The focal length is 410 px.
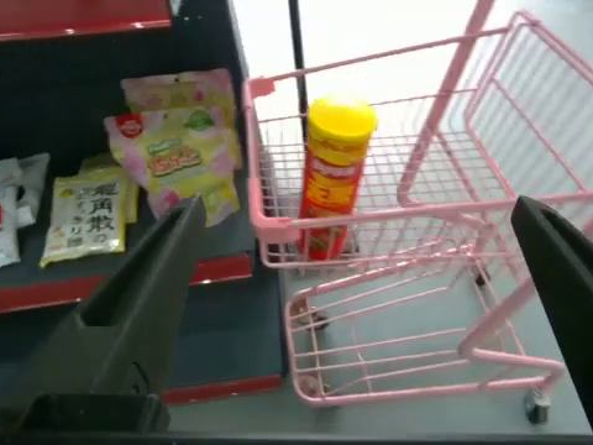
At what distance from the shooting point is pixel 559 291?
0.303 feet

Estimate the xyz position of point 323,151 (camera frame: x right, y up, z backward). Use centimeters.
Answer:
(2.6, 6.9, -39.6)

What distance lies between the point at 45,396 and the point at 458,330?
115.3 cm

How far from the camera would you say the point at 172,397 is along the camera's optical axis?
959 millimetres

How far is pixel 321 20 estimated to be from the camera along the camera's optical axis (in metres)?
2.244

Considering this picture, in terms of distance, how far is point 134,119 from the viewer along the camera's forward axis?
61.3 cm

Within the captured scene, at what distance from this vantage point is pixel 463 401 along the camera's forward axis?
0.985m

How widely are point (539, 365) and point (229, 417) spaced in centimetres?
69.9

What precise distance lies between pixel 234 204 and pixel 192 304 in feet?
1.442

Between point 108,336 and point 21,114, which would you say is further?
point 21,114

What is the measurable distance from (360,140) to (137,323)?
32.7cm

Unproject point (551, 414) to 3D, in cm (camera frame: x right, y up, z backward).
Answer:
(62.5, -47.2, -94.9)

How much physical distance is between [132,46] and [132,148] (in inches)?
7.85

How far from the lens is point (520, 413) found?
0.957 meters

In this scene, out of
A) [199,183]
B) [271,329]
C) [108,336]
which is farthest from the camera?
[271,329]

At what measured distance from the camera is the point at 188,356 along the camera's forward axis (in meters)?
0.975

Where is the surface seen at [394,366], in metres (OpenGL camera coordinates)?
(0.255, -0.374, -1.038)

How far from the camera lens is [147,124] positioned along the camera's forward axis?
61.6cm

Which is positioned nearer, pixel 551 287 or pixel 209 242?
pixel 551 287

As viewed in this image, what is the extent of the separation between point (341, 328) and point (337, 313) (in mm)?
46

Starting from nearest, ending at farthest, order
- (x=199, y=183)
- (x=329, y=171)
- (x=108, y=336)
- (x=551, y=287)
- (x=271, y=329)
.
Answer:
(x=108, y=336) → (x=551, y=287) → (x=329, y=171) → (x=199, y=183) → (x=271, y=329)

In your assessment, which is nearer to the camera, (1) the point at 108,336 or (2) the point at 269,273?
(1) the point at 108,336

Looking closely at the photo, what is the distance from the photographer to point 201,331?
100.8cm
